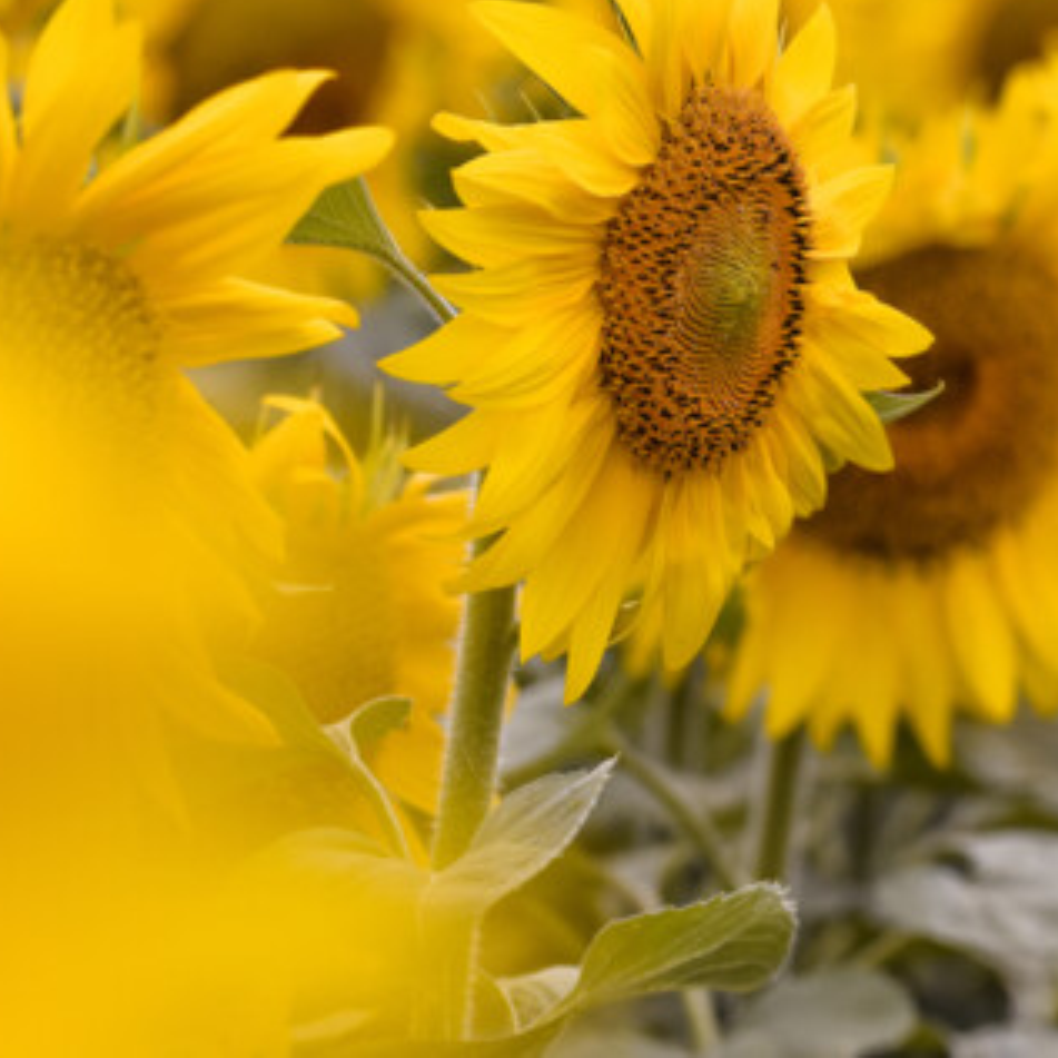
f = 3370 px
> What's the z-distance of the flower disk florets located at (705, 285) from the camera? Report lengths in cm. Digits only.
83.8
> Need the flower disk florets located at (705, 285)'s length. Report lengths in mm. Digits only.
97
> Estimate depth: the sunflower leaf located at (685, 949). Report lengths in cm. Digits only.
76.8
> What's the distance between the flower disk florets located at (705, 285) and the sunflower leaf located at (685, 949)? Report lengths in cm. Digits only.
16.8
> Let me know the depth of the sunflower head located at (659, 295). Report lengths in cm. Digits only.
84.3
